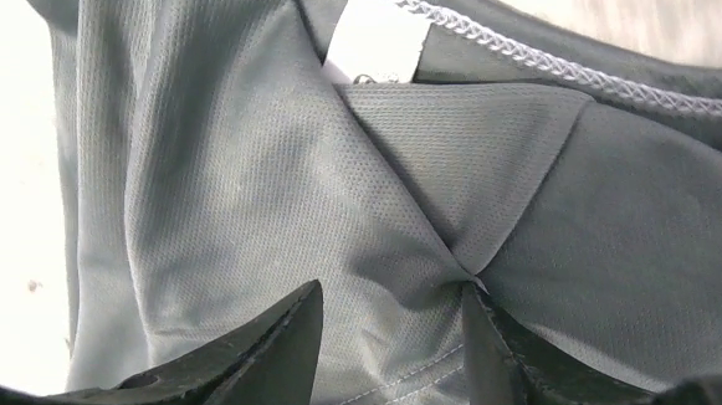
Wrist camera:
(1) Give me the width of the white neck label, please. Report lengths in metres. Number only.
Solution: 0.023
